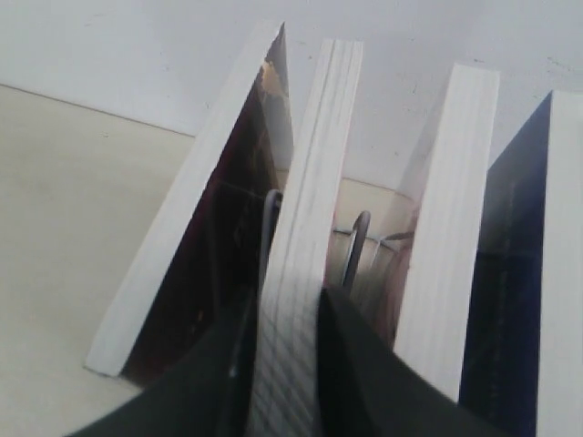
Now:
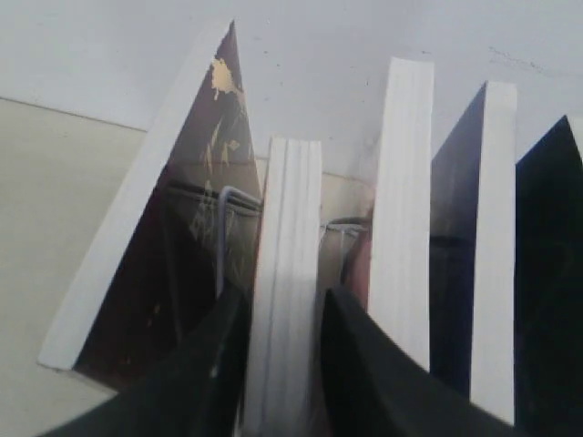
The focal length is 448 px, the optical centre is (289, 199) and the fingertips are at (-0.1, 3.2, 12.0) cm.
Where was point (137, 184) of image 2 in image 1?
[185, 187]
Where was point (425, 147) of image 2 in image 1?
[483, 156]
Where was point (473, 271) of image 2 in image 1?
[539, 288]
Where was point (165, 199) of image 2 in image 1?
[212, 204]
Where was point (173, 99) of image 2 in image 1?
[223, 101]
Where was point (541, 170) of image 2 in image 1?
out of view
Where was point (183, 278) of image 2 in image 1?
[224, 285]
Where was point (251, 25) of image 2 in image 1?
[300, 26]
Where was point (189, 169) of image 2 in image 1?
[236, 174]
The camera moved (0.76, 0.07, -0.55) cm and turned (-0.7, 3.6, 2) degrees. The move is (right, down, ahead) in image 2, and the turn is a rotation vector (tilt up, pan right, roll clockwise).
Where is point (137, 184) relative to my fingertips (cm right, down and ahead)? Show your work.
Match in image 1: (185, 187)
Lens distortion: small
Without the rotation = (185, 187) rotated by (0.7, -3.6, -2) degrees = (154, 185)
Shift in x = 154 - 137 = 17 px
Pixels from centre = 154 - 289 = -135 px
Depth = (focal length · move right - pixels from centre · move ahead) / shift = (448 · 0.76 - (-135) · (-0.55)) / 17 = (340.48 - 74.25) / 17 = 266.23 / 17 = 15.7 cm
Right of the camera = (x - centre x) · depth / focal length = (137 - 289) · 15.7 / 448 = -5.3 cm
Down from the camera = (y - centre y) · depth / focal length = (184 - 199) · 15.7 / 448 = -0.5 cm
Offset = (right, down, depth) - fingertips = (-5.3, -0.5, 15.7) - (-0.1, 3.2, 12.0) = (-5.2, -3.7, 3.7) cm
Would the fingertips close on that exact spot? no
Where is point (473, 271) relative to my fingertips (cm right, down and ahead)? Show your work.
Match in image 1: (539, 288)
Lens distortion: small
Without the rotation = (539, 288) rotated by (0.7, -3.6, -2) degrees = (506, 272)
Shift in x = 506 - 473 = 33 px
Pixels from centre = 506 - 289 = 217 px
Depth = (focal length · move right - pixels from centre · move ahead) / shift = (448 · 0.76 - 217 · (-0.55)) / 33 = (340.48 - (-119.35)) / 33 = 459.83 / 33 = 13.9 cm
Right of the camera = (x - centre x) · depth / focal length = (473 - 289) · 13.9 / 448 = 5.7 cm
Down from the camera = (y - centre y) · depth / focal length = (271 - 199) · 13.9 / 448 = 2.2 cm
Offset = (right, down, depth) - fingertips = (5.7, 2.2, 13.9) - (-0.1, 3.2, 12.0) = (5.8, -1.0, 1.9) cm
Would the fingertips close on that exact spot? no
